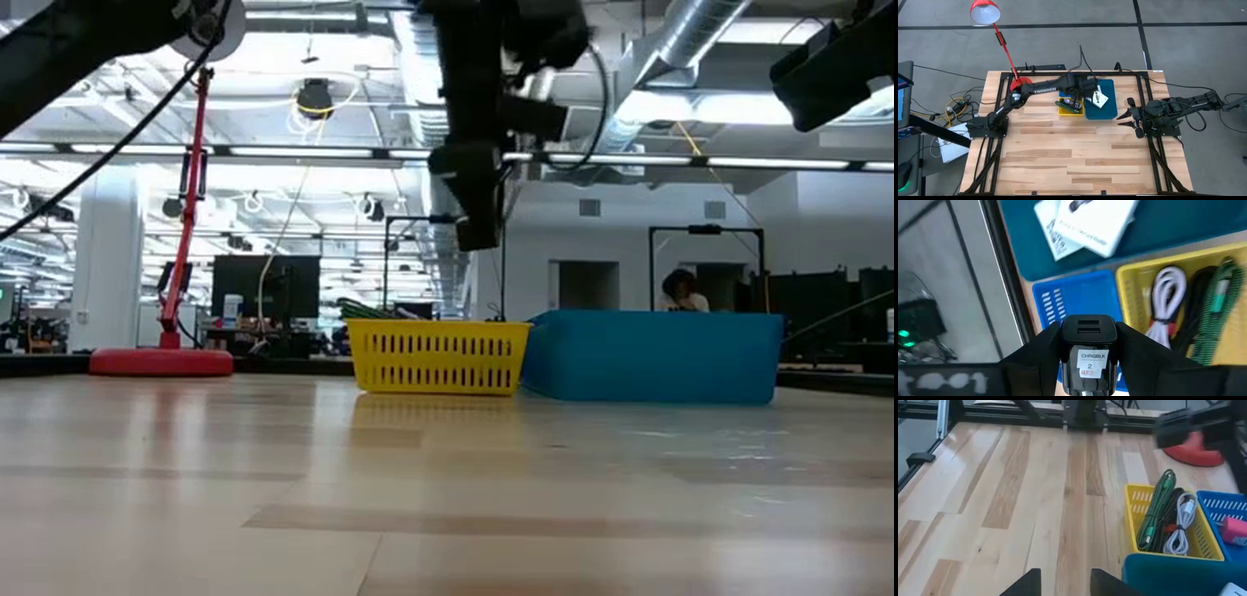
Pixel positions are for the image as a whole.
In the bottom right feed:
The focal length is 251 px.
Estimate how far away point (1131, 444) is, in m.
0.635
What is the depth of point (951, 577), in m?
0.351
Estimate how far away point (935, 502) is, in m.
0.461
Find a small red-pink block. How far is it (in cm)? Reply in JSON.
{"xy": [1237, 531], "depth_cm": 38.4}
